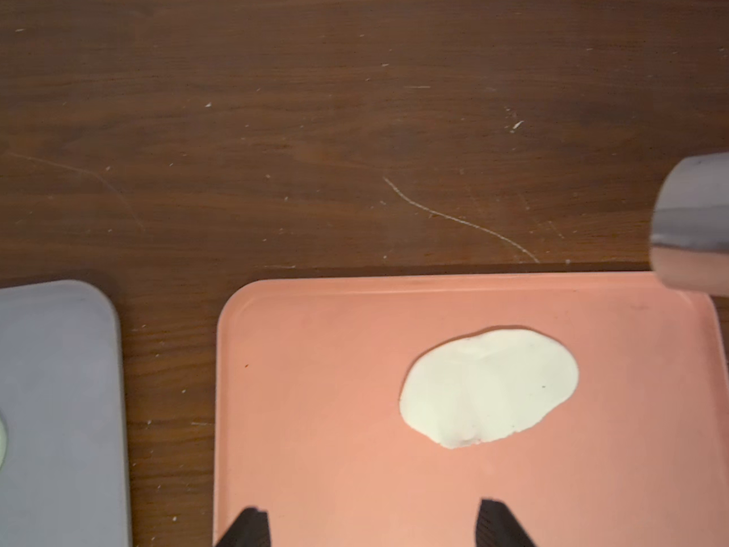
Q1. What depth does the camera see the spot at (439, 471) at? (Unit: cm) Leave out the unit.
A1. 27.2

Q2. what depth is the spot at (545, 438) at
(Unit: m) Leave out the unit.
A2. 0.284

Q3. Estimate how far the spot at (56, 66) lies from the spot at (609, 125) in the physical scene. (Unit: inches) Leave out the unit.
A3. 18.6

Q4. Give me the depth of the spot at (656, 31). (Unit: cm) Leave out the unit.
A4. 37.6

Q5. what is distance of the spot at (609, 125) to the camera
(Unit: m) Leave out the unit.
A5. 0.348

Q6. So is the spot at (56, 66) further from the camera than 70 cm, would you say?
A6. No

